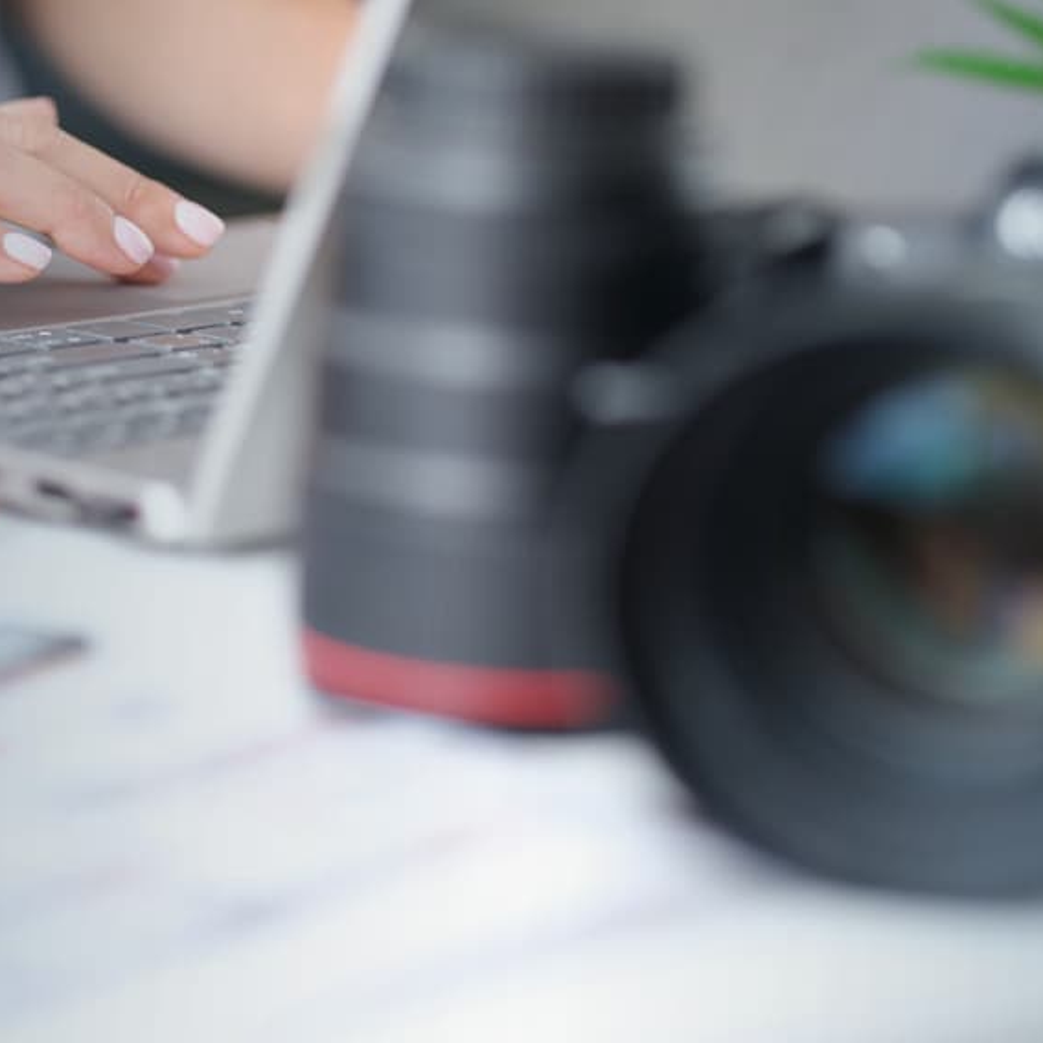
Operator: How far is the laptop keyboard located at (x=46, y=379) away from the lens barrel located at (x=482, y=368)? Say it as you would aloud.
Robot: twenty-four centimetres
Operator: Of the lens front glass located at (x=977, y=539) and the laptop keyboard, which is a longer way from the camera?
Robot: the laptop keyboard
Operator: How far is the lens barrel located at (x=482, y=368) from where the picture was taken? Say it as you would aloud.
Robot: fifty-six centimetres
